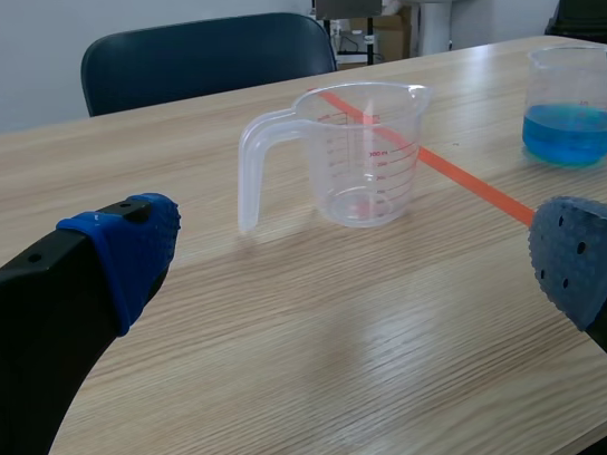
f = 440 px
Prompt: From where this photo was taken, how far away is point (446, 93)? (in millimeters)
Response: 578 mm

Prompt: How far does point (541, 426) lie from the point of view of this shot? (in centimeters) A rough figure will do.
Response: 19 cm

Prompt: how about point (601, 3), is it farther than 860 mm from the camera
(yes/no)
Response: Yes

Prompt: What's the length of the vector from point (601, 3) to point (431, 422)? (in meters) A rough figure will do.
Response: 2.54 m

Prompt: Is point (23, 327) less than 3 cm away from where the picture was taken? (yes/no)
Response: No

